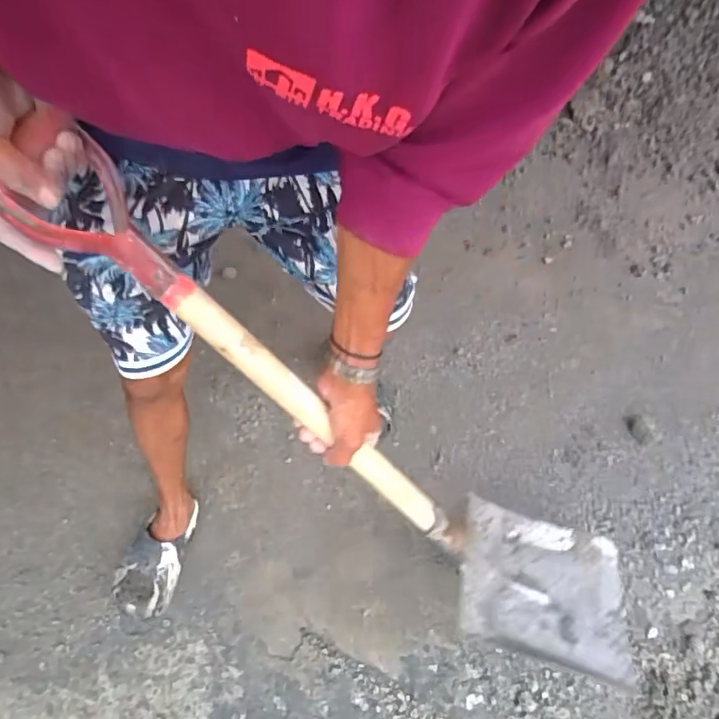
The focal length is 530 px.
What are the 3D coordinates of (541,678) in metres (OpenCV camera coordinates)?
(0.333, 0.593, 0.962)

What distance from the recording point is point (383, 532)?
1055mm

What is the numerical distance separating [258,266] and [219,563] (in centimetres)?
74.1

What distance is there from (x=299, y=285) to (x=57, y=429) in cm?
68.6

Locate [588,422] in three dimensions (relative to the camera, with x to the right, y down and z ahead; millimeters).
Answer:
(490, 146, 1218)

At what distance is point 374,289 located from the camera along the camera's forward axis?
48.8 centimetres

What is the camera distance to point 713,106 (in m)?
1.661

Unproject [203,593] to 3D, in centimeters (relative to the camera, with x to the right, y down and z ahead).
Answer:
(-31.1, 46.7, 97.9)

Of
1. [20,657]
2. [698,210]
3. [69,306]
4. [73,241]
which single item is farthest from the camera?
[698,210]

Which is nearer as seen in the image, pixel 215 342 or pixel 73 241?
pixel 73 241

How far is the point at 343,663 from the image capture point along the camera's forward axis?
0.930m

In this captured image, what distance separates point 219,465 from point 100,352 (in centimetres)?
41.1

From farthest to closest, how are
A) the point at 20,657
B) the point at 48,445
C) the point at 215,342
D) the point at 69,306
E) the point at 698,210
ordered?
the point at 698,210 → the point at 69,306 → the point at 48,445 → the point at 20,657 → the point at 215,342

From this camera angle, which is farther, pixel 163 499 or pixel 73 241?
pixel 163 499

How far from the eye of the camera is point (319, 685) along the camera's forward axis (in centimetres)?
91.1

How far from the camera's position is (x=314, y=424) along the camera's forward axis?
0.580 metres

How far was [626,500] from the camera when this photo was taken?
1.139 metres

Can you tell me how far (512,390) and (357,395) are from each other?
0.758 meters

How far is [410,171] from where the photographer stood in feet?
1.305

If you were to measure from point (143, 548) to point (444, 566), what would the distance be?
1.918ft

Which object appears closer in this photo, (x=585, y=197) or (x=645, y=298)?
(x=645, y=298)

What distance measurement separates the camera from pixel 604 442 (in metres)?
1.201

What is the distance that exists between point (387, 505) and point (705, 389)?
77.5cm
